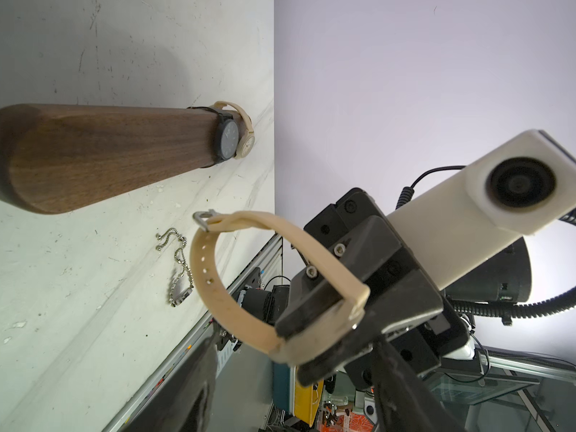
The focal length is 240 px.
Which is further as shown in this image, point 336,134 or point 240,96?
point 336,134

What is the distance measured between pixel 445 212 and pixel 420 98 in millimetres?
618

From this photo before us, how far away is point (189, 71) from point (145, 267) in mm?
242

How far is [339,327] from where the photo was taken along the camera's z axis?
74 mm

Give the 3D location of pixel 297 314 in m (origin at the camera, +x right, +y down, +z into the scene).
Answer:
(0.003, 0.030, 0.080)

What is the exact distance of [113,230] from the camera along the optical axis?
244 millimetres

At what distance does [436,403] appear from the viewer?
63 millimetres

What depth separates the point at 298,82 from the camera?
68.5 centimetres

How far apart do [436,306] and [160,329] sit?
0.321 meters

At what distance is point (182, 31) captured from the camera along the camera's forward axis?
309mm

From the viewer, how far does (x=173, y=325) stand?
33.8 cm

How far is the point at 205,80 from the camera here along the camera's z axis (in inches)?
14.23

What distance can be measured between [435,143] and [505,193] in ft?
2.062

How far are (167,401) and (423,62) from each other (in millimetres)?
763

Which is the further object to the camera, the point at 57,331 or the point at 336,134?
the point at 336,134

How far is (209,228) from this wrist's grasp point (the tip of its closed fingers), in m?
0.058

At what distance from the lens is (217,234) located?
0.106 m

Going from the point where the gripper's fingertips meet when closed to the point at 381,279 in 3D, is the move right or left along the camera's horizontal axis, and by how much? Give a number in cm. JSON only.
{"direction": "right", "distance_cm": 4.8}

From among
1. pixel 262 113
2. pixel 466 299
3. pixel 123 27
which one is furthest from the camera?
pixel 262 113

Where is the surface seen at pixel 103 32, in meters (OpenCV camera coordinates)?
(-0.163, -0.151, 0.218)

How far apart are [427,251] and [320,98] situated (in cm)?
63.4

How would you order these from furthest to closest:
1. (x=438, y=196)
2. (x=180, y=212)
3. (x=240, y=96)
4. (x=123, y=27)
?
(x=240, y=96), (x=180, y=212), (x=123, y=27), (x=438, y=196)

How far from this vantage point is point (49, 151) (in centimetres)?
11.7

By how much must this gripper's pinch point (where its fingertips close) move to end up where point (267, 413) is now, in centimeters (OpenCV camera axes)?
(-7.0, 56.9, 72.2)

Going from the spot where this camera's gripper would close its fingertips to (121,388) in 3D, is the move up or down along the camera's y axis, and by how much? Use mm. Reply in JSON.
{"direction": "down", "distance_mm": 123}

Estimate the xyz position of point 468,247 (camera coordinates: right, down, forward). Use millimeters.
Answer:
(94, 16, 123)

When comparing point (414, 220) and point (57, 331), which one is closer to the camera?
point (414, 220)
